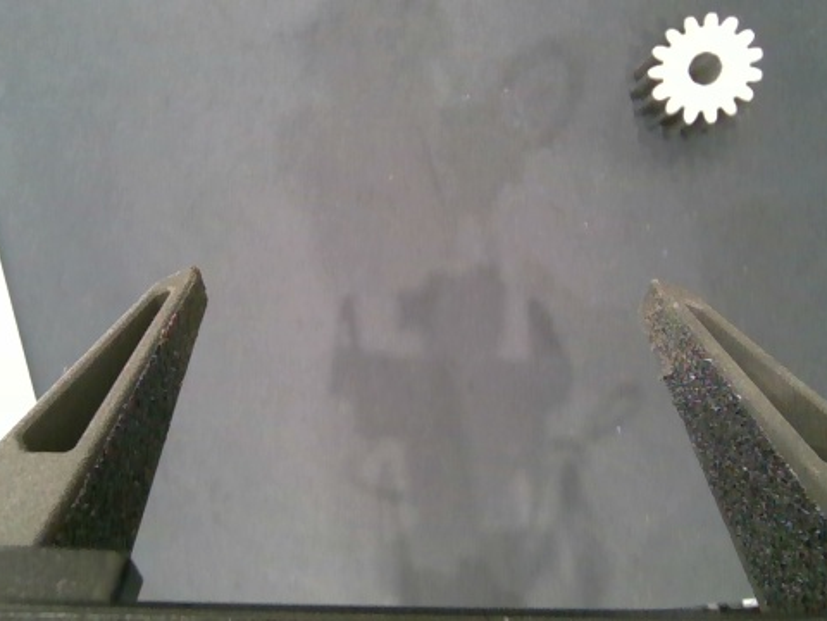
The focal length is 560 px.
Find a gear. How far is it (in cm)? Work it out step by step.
Location: (696, 76)
Endpoints: (663, 45), (736, 102)
Apparent size = √((736 − 663)² + (102 − 45)²) = 93 px
Physical size ≈ 4.4 cm
Distance from the camera = focal length × physical size / apparent size = 560 × 4.4 / 93 = 26.5 cm
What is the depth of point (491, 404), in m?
0.322
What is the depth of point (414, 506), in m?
0.334
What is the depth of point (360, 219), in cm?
32.3
